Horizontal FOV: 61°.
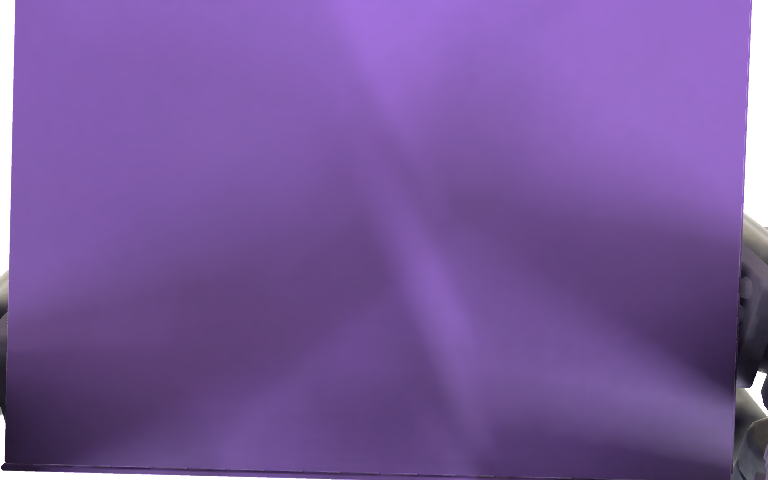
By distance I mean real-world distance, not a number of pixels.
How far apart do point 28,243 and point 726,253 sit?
94 millimetres

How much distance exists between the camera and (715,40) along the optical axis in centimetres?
8.8

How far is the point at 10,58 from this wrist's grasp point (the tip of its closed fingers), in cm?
51.4

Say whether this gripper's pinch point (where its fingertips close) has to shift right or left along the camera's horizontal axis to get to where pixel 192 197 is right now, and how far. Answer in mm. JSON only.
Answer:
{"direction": "left", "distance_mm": 24}

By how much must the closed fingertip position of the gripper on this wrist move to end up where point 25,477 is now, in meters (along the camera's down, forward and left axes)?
(0.187, 0.399, 0.290)

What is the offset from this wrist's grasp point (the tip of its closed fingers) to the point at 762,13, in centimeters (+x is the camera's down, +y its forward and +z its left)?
(-27.0, 62.7, -44.2)

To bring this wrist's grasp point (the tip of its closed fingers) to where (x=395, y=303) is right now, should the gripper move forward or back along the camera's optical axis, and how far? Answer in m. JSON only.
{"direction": "back", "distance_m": 0.042}

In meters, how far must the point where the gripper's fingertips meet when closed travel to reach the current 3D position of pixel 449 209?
0.045

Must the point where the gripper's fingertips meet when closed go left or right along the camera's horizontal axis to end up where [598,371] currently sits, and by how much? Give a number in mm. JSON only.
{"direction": "right", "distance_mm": 31}

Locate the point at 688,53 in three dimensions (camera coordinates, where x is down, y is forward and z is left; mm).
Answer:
(-25, 88, -41)

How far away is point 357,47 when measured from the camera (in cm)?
8.7

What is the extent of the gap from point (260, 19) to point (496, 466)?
68mm

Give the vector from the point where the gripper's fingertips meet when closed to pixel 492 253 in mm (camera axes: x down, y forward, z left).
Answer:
(-4, -42, -16)

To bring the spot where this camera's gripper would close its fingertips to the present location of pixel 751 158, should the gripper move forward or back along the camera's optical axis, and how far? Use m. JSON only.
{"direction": "forward", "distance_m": 0.625}

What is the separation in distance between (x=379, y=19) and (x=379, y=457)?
2.33 inches

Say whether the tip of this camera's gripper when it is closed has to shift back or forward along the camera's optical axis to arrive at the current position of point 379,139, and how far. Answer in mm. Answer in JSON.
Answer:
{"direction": "back", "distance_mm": 43}

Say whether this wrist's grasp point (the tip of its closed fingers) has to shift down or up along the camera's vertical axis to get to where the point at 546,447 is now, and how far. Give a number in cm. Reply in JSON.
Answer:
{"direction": "down", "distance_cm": 2.2}

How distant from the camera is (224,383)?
0.288ft

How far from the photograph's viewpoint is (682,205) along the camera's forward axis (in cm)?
8.8

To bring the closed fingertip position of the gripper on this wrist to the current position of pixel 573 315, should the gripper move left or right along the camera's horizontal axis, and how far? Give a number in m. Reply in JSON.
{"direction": "right", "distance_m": 0.027}
